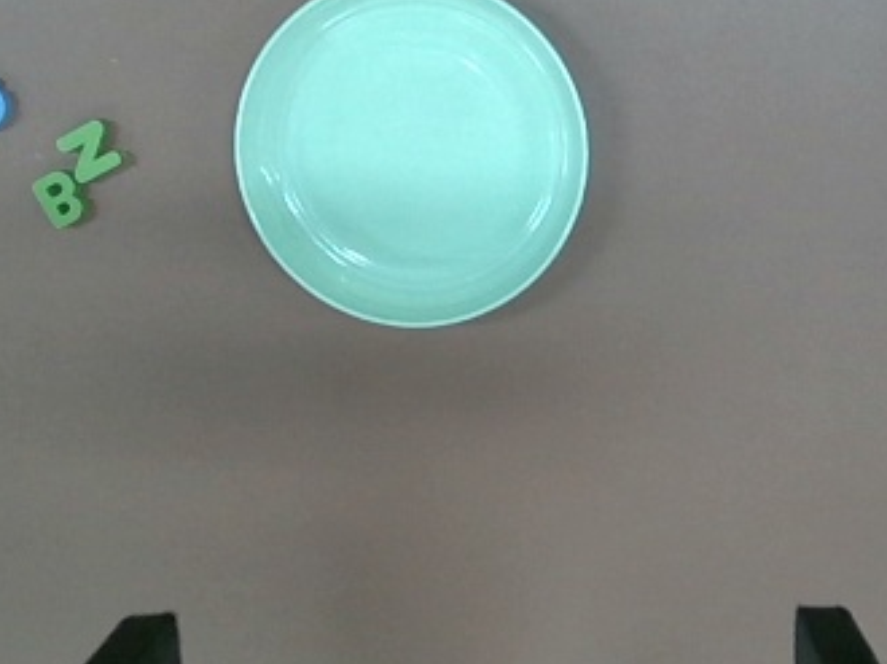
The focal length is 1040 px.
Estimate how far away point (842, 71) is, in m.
0.585
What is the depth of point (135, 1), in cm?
59.7
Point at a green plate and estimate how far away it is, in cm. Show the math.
Position in the image: (409, 125)
Edge pixels: (235, 150), (587, 150)
Apparent size = 587 - 235 = 352 px
Real size: about 19.8 cm
Distance = focal length * real size / apparent size = 1040 * 19.8 / 352 = 58.5 cm
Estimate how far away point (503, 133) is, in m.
0.597
